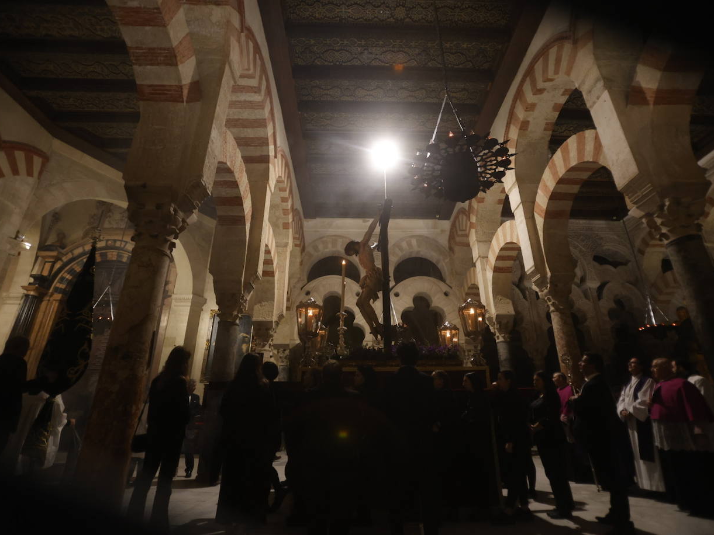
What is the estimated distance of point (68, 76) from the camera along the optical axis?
19.3 ft

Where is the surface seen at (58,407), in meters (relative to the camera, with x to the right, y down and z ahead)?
(-3.37, 1.59, 4.20)

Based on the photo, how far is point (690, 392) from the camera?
278 cm

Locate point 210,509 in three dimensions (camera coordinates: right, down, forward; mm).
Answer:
(-1164, 1935, 2932)

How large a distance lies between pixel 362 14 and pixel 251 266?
3776mm

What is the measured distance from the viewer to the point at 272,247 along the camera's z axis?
22.6 feet

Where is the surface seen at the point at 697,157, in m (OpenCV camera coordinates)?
(6.86, -2.21, 7.11)

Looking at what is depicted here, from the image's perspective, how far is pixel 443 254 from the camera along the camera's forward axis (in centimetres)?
1007

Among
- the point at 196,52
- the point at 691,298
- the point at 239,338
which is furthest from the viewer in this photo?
the point at 239,338

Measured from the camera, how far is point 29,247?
24.9 feet

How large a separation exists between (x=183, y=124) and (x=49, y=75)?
4.40 metres

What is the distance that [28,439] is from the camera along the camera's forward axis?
3.83 meters

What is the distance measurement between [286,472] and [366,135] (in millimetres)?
6200

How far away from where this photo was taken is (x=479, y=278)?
750 cm

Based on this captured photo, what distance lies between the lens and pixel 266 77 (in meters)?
5.12

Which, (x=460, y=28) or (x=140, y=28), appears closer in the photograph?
(x=140, y=28)

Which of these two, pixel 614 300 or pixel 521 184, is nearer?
pixel 521 184

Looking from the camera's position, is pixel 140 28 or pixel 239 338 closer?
pixel 140 28

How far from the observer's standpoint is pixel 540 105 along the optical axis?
527cm

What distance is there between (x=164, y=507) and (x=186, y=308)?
22.9ft

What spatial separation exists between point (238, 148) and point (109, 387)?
3861 mm

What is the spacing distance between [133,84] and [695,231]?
7.63m

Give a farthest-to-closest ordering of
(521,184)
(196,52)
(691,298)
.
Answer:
(521,184) > (196,52) > (691,298)
